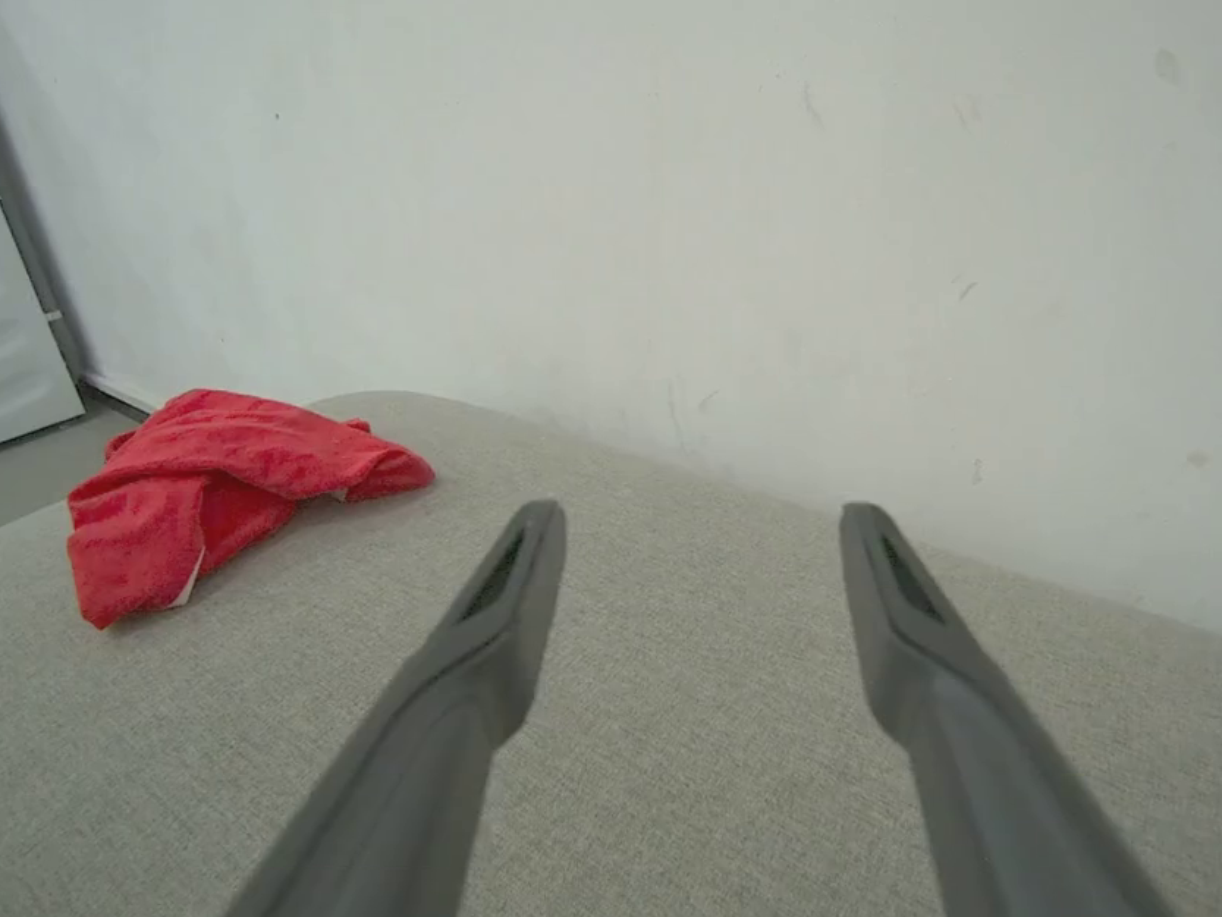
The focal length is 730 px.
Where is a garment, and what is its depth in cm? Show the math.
Pixel: (210, 474)
Edges: (70, 553), (341, 421)
Span in pixels = √((341 − 70)² + (553 − 421)²) = 301 px
Actual span ≈ 15.5 cm
Distance from the camera = focal length × actual span ÷ span in pixels = 730 × 15.5 ÷ 301 = 37.6 cm
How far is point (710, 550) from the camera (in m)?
0.41
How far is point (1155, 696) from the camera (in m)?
0.32
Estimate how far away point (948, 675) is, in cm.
7.5
